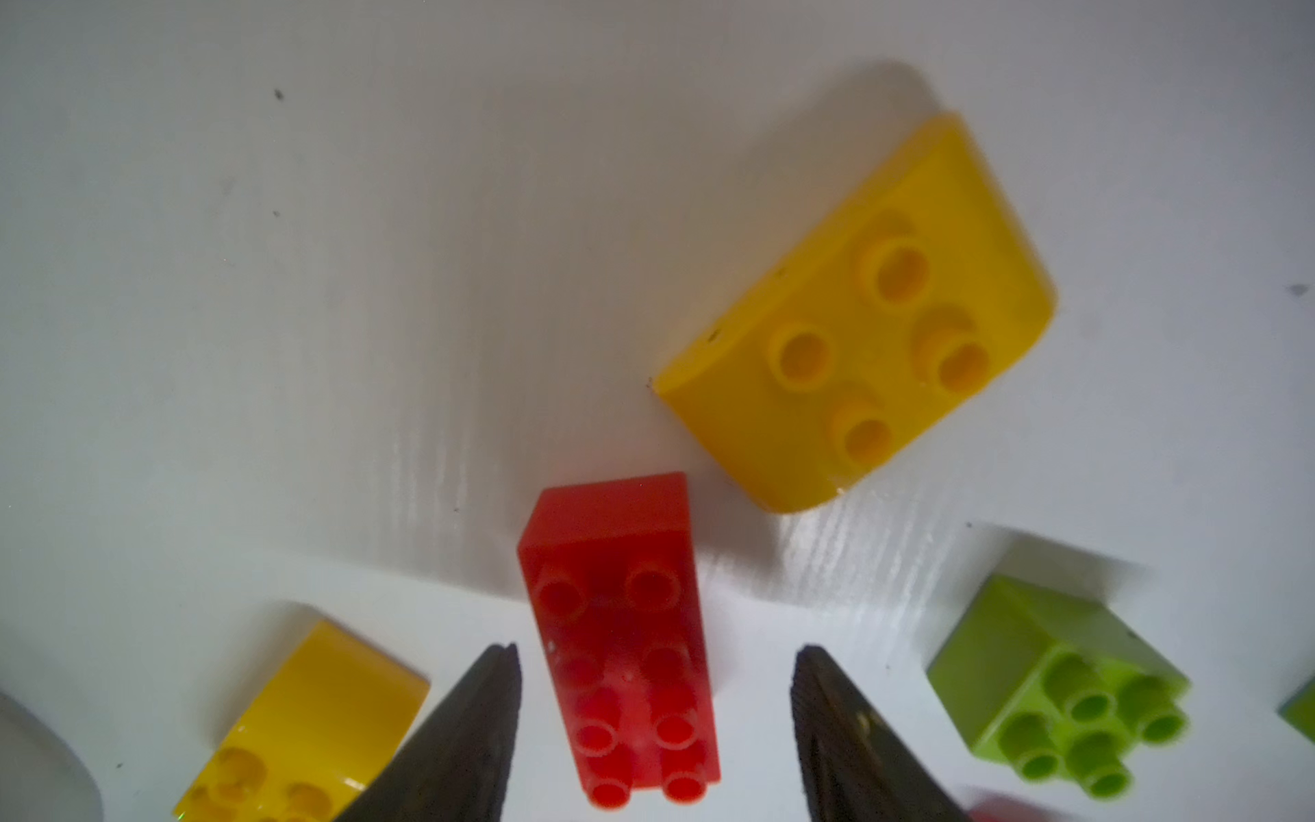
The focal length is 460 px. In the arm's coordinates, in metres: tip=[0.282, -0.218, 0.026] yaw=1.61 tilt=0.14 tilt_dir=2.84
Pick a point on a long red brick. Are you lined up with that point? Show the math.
Long red brick: at (616, 642)
Going straight down, the gripper lands at: (657, 670)
Error right in the picture ≈ -0.007 m
Error up in the picture ≈ 0.016 m
Picture right, in the arm's axes = (cos(yaw), sin(yaw)) = (cos(1.61), sin(1.61)) = (-0.039, 0.999)
Picture up, in the arm's axes = (-sin(yaw), cos(yaw)) = (-0.999, -0.039)
Move = error right × picture right + error up × picture up = -0.007 × (-0.039, 0.999) + 0.016 × (-0.999, -0.039) = (-0.016, -0.008) m
New position = tip + move = (0.282, -0.218) + (-0.016, -0.008) = (0.266, -0.226) m
Length of the move = √((-0.016)² + (-0.008)²) = 0.018 m
Lined up (within 0.02 m)? 0.018 < 0.02, so yes
